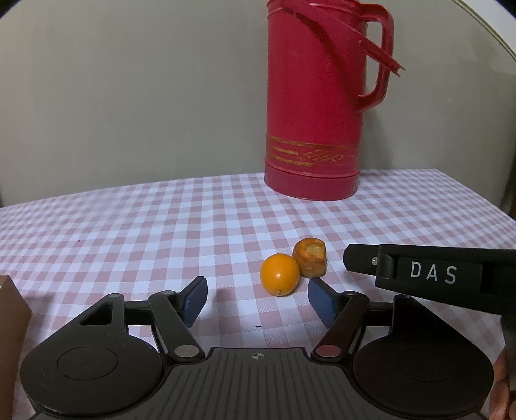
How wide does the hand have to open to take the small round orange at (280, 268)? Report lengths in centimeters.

Something like 2.9 cm.

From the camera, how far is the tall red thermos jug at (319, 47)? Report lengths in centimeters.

About 22.1 cm.

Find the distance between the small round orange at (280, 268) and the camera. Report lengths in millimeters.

I'd estimate 174 mm.

